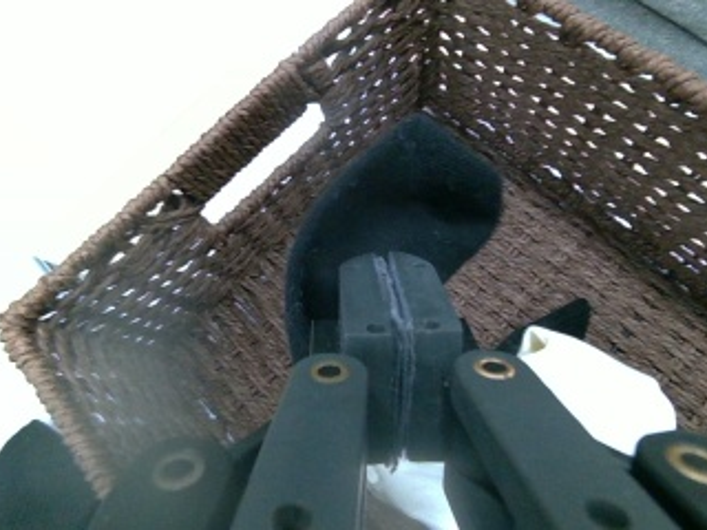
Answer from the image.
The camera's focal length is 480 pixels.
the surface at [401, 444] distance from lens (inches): 3
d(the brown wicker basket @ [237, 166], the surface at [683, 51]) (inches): 53
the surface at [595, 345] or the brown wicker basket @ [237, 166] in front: brown wicker basket @ [237, 166]
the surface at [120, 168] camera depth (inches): 14
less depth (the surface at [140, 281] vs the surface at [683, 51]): surface at [140, 281]
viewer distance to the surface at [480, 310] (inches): 11
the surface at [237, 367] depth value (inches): 11
